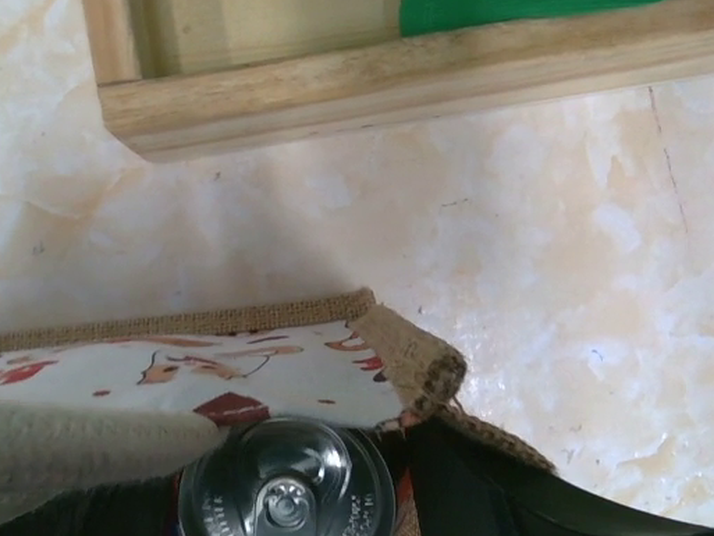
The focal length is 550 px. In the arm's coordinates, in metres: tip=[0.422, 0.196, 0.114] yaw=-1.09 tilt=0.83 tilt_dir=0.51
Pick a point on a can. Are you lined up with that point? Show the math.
Can: pixel (287, 510)
Going straight down, the gripper lands at: (293, 411)
Offset right in the image ≈ 0.000 m
Offset up in the image ≈ -0.020 m
Image right, in the arm's axes = (cos(yaw), sin(yaw)) = (cos(-1.09), sin(-1.09)) = (0.462, -0.887)
Image up, in the arm's axes = (-sin(yaw), cos(yaw)) = (0.887, 0.462)
Move = offset right * image right + offset up * image up = 0.000 * (0.462, -0.887) + (-0.020) * (0.887, 0.462) = (-0.018, -0.009) m
Goal = tip + move = (0.422, 0.196) + (-0.018, -0.009) = (0.404, 0.187) m
Distance to move = sqrt((-0.018)^2 + (-0.009)^2) = 0.02012 m
Lined up (within 0.02 m)? 0.02012 >= 0.02, so no
